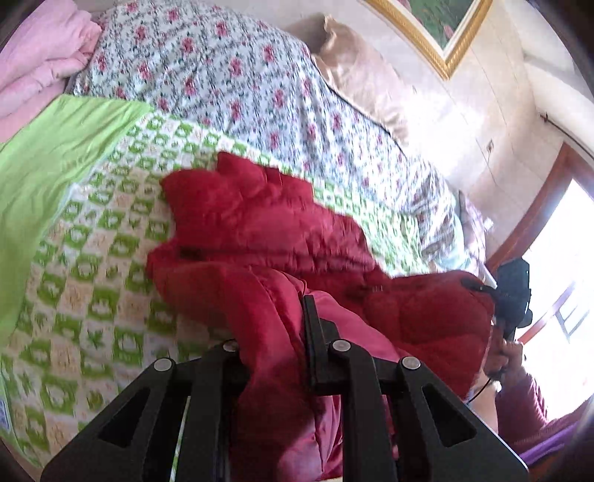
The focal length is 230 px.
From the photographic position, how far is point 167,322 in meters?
0.248

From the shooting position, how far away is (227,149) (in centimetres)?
55.6

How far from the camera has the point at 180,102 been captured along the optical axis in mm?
469

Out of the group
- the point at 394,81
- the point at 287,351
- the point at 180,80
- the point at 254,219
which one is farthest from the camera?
the point at 394,81

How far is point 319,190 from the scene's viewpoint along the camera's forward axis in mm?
706

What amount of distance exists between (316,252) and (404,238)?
707 millimetres

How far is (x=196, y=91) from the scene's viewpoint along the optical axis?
0.456 m

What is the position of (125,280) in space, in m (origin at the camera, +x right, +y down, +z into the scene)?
(-0.213, 0.051, 0.246)

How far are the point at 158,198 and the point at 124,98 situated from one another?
36.2cm

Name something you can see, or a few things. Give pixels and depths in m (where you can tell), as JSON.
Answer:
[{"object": "beige pillow", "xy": [357, 66], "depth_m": 0.519}, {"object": "bright window", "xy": [556, 267]}, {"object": "red padded jacket", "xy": [282, 237], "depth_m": 0.343}, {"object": "green-and-white checked bedspread", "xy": [92, 267], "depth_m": 0.223}, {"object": "floral quilt", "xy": [241, 82], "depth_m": 0.466}]

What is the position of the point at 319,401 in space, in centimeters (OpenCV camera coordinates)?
(1.3, 6.4, 7.6)

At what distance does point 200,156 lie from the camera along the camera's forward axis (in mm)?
506

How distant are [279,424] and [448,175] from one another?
1.472 metres

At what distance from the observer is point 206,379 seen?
0.062m

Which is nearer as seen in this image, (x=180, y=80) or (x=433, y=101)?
(x=180, y=80)

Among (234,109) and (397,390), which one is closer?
(397,390)

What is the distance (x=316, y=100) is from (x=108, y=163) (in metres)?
0.543

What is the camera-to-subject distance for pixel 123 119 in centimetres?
38.7
